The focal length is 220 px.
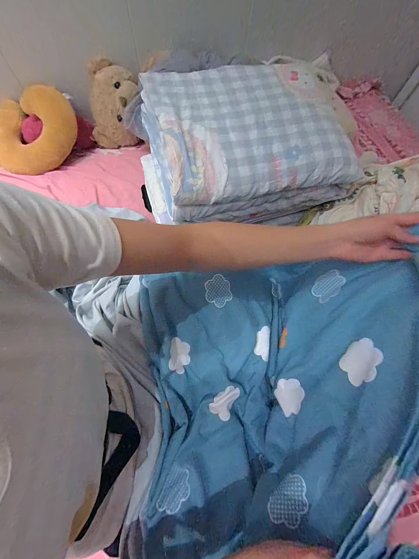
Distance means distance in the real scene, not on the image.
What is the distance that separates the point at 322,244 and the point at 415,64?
1583mm

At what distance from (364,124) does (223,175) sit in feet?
3.275

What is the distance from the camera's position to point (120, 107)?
753mm

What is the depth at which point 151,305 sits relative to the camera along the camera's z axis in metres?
0.425

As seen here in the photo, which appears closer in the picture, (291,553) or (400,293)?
(291,553)

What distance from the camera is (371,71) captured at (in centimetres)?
108.5

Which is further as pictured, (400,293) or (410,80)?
(410,80)

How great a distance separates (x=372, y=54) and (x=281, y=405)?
1577mm

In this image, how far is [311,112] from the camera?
480 mm

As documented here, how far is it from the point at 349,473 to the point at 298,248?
30.0cm

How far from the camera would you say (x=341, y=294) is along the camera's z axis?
38.5 cm

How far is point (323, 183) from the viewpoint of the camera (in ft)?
1.623

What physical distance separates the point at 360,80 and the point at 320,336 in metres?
1.427

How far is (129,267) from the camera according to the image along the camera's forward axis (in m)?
0.275

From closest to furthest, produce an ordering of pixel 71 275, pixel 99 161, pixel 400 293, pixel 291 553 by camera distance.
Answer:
pixel 71 275 < pixel 291 553 < pixel 400 293 < pixel 99 161

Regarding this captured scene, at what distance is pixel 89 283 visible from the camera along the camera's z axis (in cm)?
48.2

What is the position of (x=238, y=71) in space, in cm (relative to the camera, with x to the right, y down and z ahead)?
(7.0, -49.1, 51.4)

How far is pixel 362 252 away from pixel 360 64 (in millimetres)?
1327

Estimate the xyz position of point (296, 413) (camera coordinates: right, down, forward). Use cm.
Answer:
(15.7, 24.1, 39.2)

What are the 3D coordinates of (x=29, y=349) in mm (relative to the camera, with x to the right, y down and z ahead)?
(-150, 59, 181)

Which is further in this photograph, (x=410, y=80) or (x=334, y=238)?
(x=410, y=80)

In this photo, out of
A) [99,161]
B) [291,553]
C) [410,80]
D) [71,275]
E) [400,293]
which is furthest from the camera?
[410,80]

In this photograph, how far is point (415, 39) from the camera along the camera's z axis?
102.0 cm
